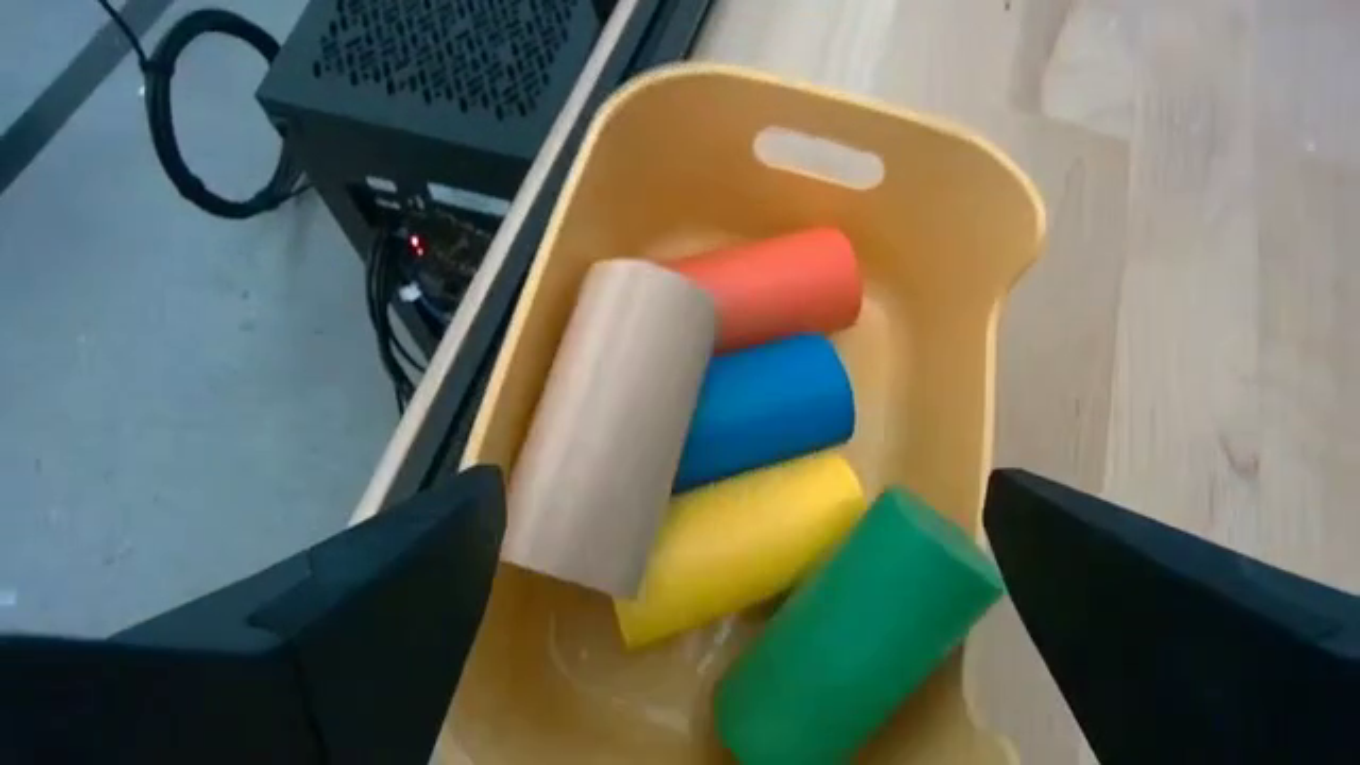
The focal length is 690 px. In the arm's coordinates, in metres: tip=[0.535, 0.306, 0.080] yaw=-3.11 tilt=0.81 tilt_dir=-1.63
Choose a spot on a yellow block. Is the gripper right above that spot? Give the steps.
Yellow block: at (753, 528)
Going straight down, the gripper lands at: (722, 553)
Gap right in the image ~ 0.006 m
Gap up in the image ~ 0.006 m
Image right, in the arm's axes = (cos(yaw), sin(yaw)) = (cos(-3.11), sin(-3.11)) = (-1.000, -0.032)
Image up, in the arm's axes = (-sin(yaw), cos(yaw)) = (0.032, -1.000)
Move = gap right * image right + gap up * image up = 0.006 * (-1.000, -0.032) + 0.006 * (0.032, -1.000) = (-0.006, -0.006) m
Target = tip + move = (0.535, 0.306) + (-0.006, -0.006) = (0.529, 0.300) m
Distance to move = sqrt((-0.006)**2 + (-0.006)**2) = 0.008 m
Lined up (within 0.02 m)? 0.008 < 0.02, so yes
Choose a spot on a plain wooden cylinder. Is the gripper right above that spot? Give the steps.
Plain wooden cylinder: at (591, 474)
Going straight down, the gripper lands at: (722, 553)
Gap right in the image ~ -0.026 m
Gap up in the image ~ 0.007 m
Image right, in the arm's axes = (cos(yaw), sin(yaw)) = (cos(-3.11), sin(-3.11)) = (-1.000, -0.032)
Image up, in the arm's axes = (-sin(yaw), cos(yaw)) = (0.032, -1.000)
Move = gap right * image right + gap up * image up = -0.026 * (-1.000, -0.032) + 0.007 * (0.032, -1.000) = (0.026, -0.006) m
Target = tip + move = (0.535, 0.306) + (0.026, -0.006) = (0.561, 0.300) m
Distance to move = sqrt(0.026**2 + (-0.006)**2) = 0.027 m
Lined up (within 0.02 m)? 0.027 >= 0.02, so no
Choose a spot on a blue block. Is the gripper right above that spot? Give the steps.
Blue block: at (776, 396)
Going straight down, the gripper lands at: (722, 553)
Gap right in the image ~ 0.013 m
Gap up in the image ~ 0.036 m
Image right, in the arm's axes = (cos(yaw), sin(yaw)) = (cos(-3.11), sin(-3.11)) = (-1.000, -0.032)
Image up, in the arm's axes = (-sin(yaw), cos(yaw)) = (0.032, -1.000)
Move = gap right * image right + gap up * image up = 0.013 * (-1.000, -0.032) + 0.036 * (0.032, -1.000) = (-0.012, -0.036) m
Target = tip + move = (0.535, 0.306) + (-0.012, -0.036) = (0.523, 0.270) m
Distance to move = sqrt((-0.012)**2 + (-0.036)**2) = 0.038 m
Lined up (within 0.02 m)? 0.038 >= 0.02, so no
